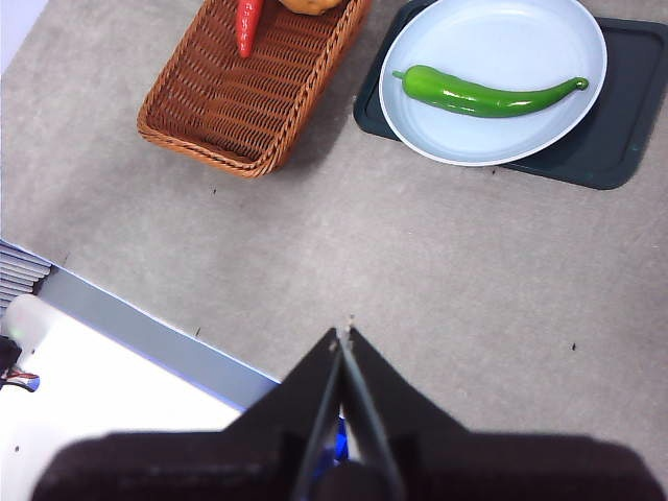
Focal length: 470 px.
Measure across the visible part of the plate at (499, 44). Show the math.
True size ~ 19.7 cm
Edges: (380, 82), (602, 82)
Apparent size = 602 - 380 = 222 px
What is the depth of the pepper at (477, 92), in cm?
42.2
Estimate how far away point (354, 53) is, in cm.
53.1
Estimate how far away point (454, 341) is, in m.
0.40
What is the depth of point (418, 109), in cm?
47.1
